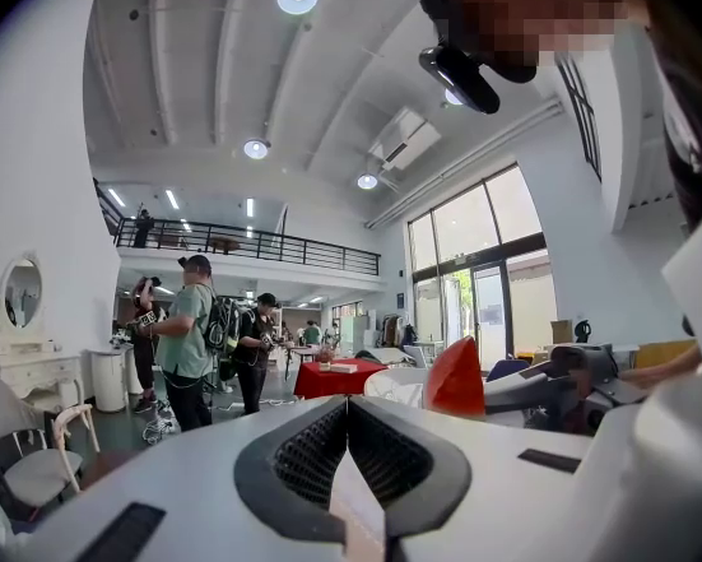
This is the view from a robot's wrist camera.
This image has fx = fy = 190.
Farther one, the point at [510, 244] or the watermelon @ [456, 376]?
the point at [510, 244]

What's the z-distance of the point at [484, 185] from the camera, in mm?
3953 mm

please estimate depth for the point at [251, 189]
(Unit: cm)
491.4 cm

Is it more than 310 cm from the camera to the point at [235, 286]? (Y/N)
Y

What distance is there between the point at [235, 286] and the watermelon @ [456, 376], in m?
5.694 m

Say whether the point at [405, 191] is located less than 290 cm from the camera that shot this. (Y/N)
N

